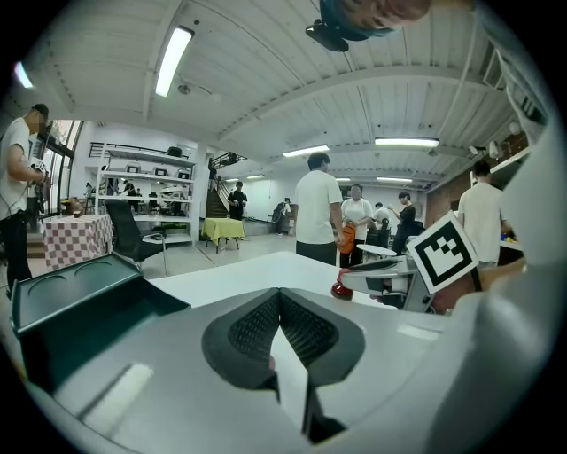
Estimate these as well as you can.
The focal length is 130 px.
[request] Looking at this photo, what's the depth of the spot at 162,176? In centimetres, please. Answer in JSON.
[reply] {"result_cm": 206.2}
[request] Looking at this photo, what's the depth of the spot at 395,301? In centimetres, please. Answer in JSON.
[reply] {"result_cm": 14.9}
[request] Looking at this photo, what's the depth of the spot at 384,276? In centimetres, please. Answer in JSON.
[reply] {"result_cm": 14.9}
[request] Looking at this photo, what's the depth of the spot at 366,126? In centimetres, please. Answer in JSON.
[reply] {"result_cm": 211.7}
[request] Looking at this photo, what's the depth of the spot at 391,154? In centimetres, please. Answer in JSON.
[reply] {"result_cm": 289.4}
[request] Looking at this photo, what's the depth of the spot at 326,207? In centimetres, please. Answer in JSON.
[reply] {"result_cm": 118.1}
